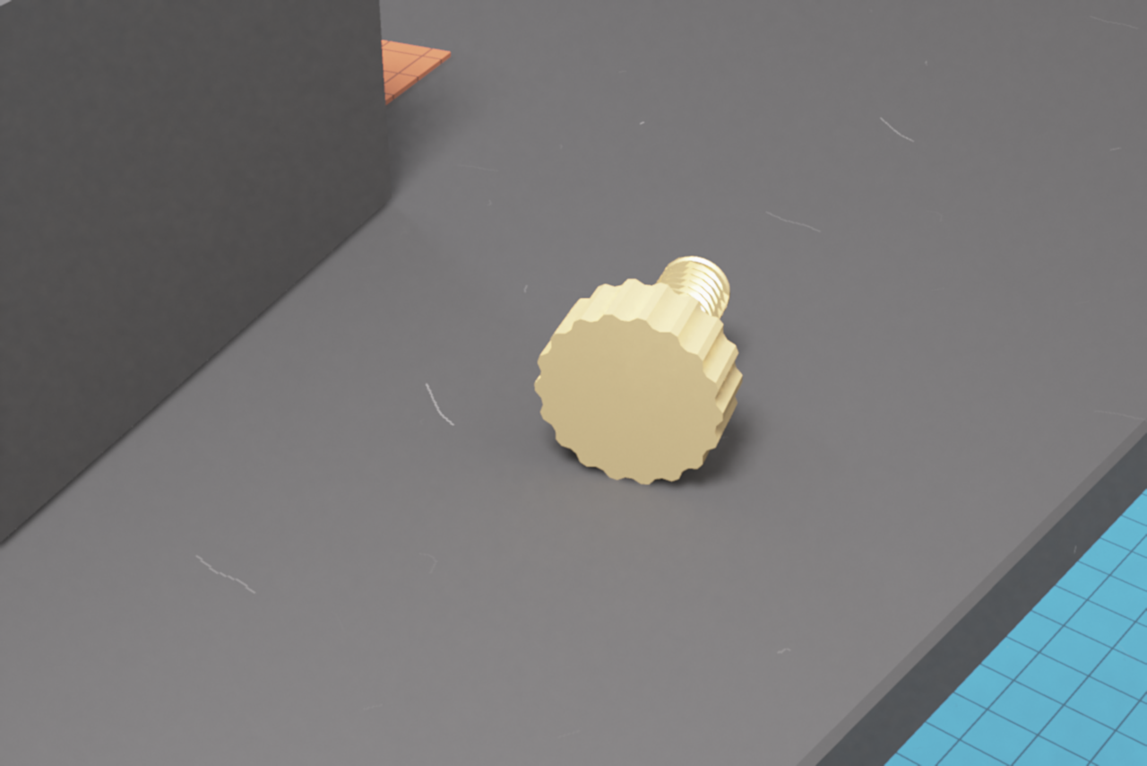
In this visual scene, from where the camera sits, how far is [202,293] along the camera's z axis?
457 millimetres

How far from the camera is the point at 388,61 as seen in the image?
65.0 cm

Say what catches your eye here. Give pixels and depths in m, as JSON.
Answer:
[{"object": "bolt", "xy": [643, 374], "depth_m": 0.403}]

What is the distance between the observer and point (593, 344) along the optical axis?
0.404 meters

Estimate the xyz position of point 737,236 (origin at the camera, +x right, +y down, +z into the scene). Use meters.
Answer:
(0.052, -0.046, 0.533)

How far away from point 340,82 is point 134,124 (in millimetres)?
102

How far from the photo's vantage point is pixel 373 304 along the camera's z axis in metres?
0.496

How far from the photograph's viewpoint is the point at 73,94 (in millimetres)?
388

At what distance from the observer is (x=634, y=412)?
41.0 cm

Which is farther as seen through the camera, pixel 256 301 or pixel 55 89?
pixel 256 301

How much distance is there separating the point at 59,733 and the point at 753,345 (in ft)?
0.719

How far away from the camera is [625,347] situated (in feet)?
1.315

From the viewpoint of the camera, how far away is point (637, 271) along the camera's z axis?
513 mm

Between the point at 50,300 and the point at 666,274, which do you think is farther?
the point at 666,274

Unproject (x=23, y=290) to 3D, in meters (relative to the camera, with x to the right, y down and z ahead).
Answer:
(-0.126, -0.021, 0.386)

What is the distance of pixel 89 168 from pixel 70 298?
31 millimetres

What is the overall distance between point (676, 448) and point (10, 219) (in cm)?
16.3

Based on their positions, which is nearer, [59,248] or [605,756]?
[605,756]
